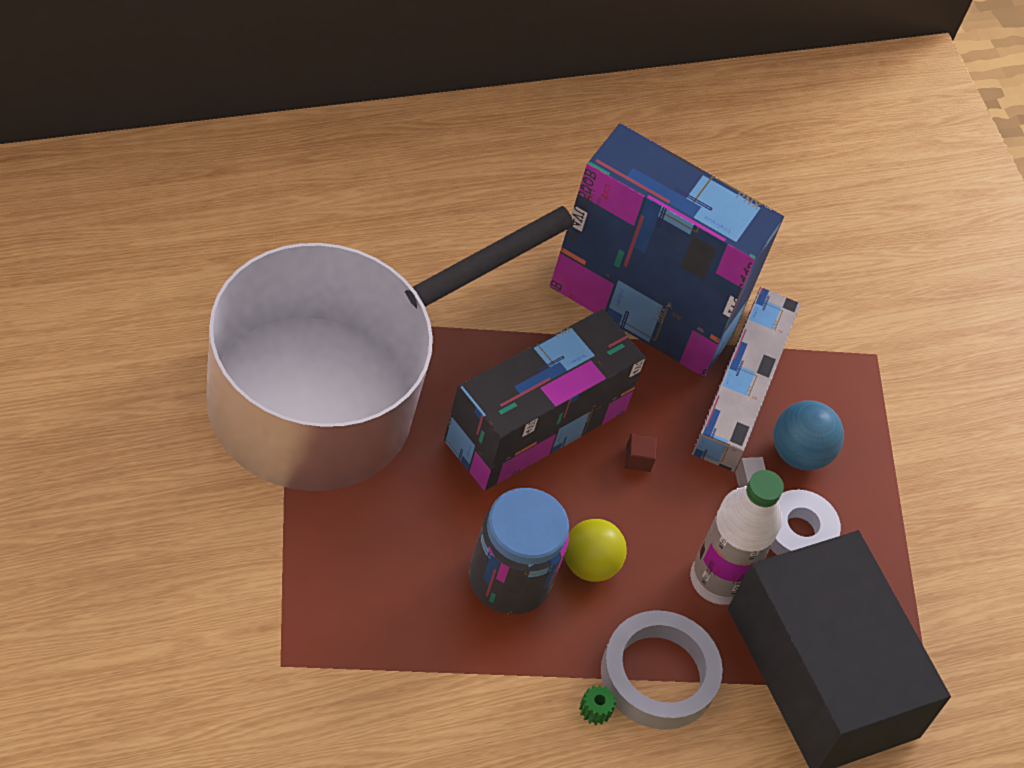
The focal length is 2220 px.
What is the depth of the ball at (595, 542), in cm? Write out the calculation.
Real span: about 5.5 cm
Edges: (595, 519), (595, 580)
Apparent span = 580 - 519 = 61 px
Distance from the camera = focal length * real span / apparent span = 2220 * 5.5 / 61 = 200.2 cm
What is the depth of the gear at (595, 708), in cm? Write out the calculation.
Real span: about 3.5 cm
Edges: (589, 723), (605, 686)
Apparent span = sqrt((605 - 589)^2 + (723 - 686)^2) = 40 px
Distance from the camera = focal length * real span / apparent span = 2220 * 3.5 / 40 = 194.2 cm
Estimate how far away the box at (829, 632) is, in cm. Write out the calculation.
Real span: about 19.3 cm
Edges: (788, 552), (888, 748)
Apparent span = sqrt((888 - 788)^2 + (748 - 552)^2) = 220 px
Distance from the camera = focal length * real span / apparent span = 2220 * 19.3 / 220 = 194.8 cm
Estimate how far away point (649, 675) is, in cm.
198.5
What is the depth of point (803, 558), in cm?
197.7
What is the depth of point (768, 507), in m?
1.926
